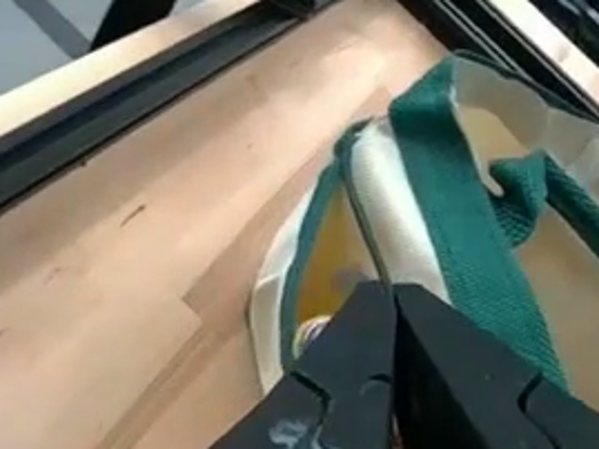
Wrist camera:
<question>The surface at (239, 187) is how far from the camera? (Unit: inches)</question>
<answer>It's 13.9 inches away.</answer>
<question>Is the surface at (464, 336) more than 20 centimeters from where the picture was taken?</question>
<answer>No.</answer>
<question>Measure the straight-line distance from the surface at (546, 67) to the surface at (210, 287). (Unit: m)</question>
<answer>~0.365 meters</answer>
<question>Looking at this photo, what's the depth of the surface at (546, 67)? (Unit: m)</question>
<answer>It's roughly 0.553 meters from the lens.</answer>
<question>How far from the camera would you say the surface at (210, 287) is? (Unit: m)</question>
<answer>0.313 meters.</answer>
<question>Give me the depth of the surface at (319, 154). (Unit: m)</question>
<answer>Around 0.396 meters.</answer>
